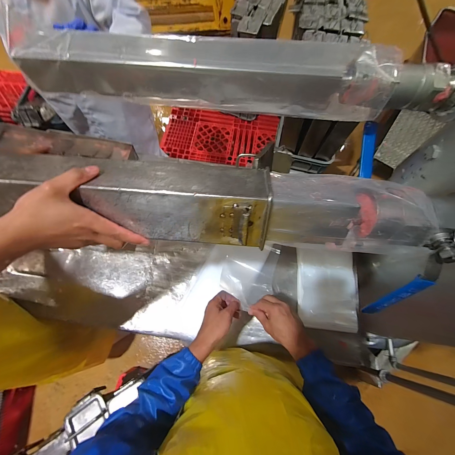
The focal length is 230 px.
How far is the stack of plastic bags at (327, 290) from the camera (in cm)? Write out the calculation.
Edges: (327, 250), (327, 330)
Real span ≈ 27.8 cm
Span in the image = 330 − 250 = 80 px
Depth = focal length × real span ÷ span in the image = 230 × 27.8 ÷ 80 = 79.9 cm
